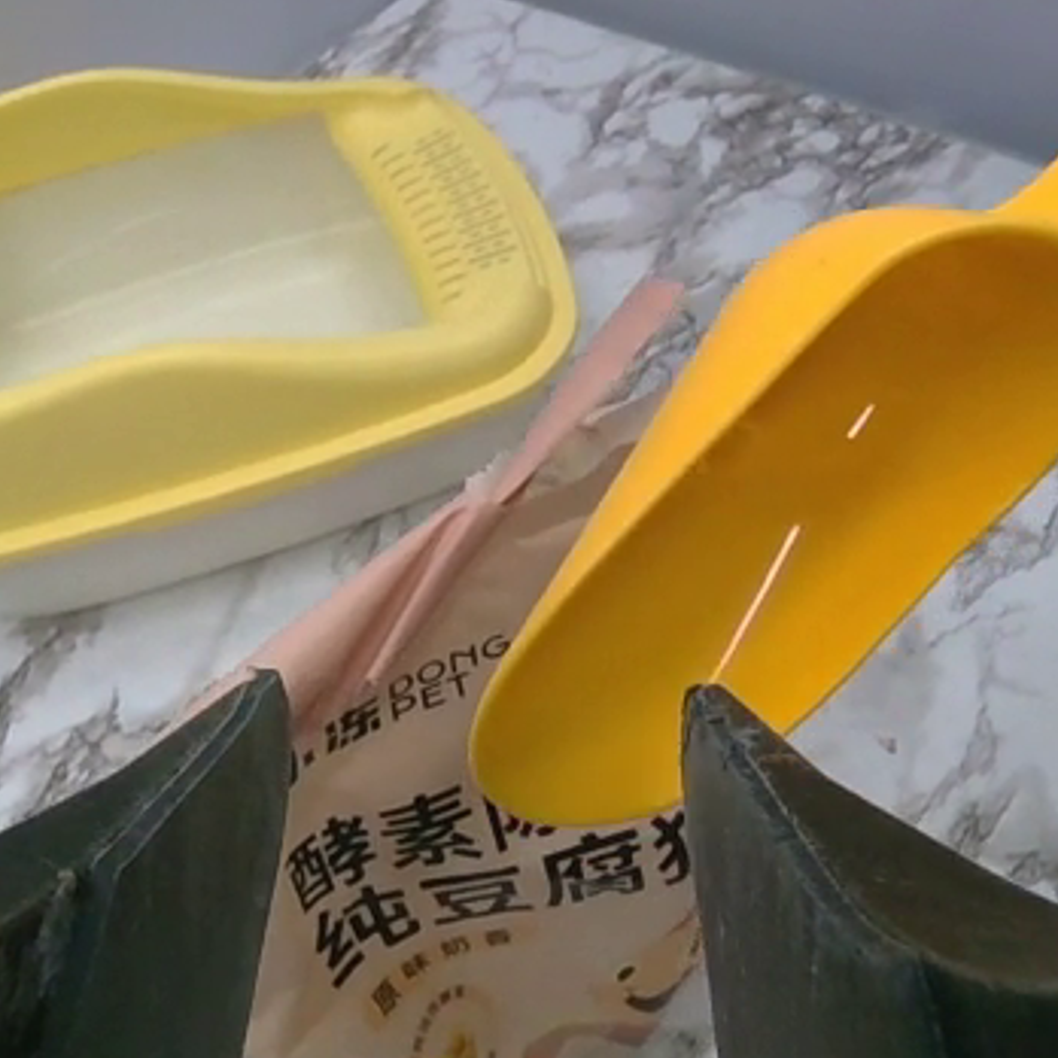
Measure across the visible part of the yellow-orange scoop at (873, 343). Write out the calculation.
Real size ≈ 5.7 cm
Opposite edges: (778, 251), (1025, 491)
Size in the image = √((1025 − 778)² + (491 − 251)²) = 344 px
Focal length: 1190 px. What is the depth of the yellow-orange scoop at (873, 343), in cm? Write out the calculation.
Distance = focal length × real size / size in the image = 1190 × 5.7 / 344 = 19.7 cm
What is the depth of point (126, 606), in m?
0.596
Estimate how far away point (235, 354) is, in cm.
50.1
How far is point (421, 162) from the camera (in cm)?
64.4
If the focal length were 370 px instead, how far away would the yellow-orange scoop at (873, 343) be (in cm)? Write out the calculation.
Distance = focal length × real size / size in the image = 370 × 5.7 / 344 = 6.1 cm
